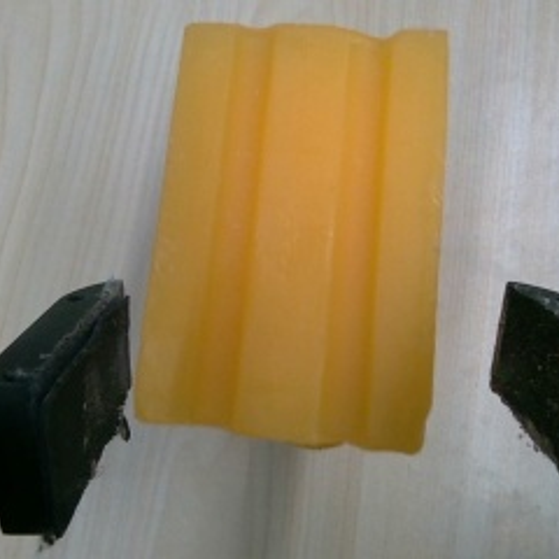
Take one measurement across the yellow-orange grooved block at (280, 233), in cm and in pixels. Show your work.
Physical span ≈ 6.8 cm
Opposite edges: (158, 227), (440, 242)
Apparent span = sqrt((440 - 158)^2 + (242 - 227)^2) = 282 px
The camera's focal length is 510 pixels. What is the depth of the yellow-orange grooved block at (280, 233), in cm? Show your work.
Distance from the camera = focal length * physical span / apparent span = 510 * 6.8 / 282 = 12.3 cm
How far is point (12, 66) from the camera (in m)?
0.24
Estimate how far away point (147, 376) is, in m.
0.12
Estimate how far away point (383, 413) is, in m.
0.12
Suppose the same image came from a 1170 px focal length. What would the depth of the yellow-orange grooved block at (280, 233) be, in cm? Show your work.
Distance from the camera = focal length * physical span / apparent span = 1170 * 6.8 / 282 = 28.2 cm
